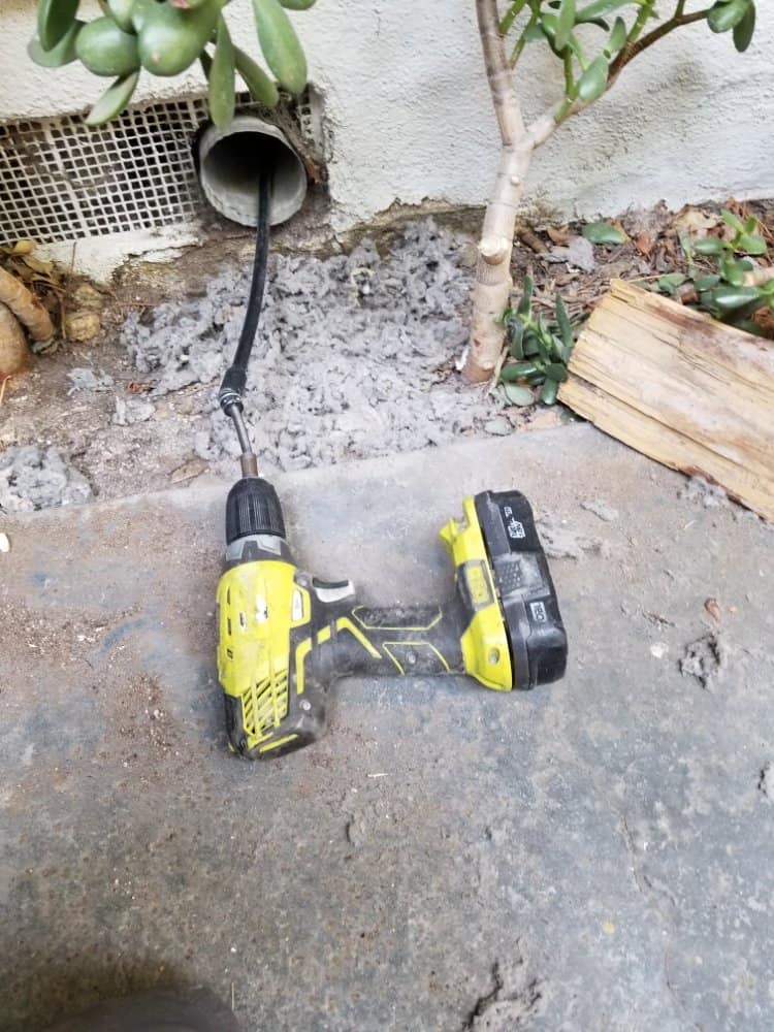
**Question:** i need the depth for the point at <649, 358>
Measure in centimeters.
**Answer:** Roughly 85.3 centimeters.

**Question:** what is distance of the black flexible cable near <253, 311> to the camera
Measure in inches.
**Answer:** The black flexible cable near <253, 311> sits about 35.8 inches away.

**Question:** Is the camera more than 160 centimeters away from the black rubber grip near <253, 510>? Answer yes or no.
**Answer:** no

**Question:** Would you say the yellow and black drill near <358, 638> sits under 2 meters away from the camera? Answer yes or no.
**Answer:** yes

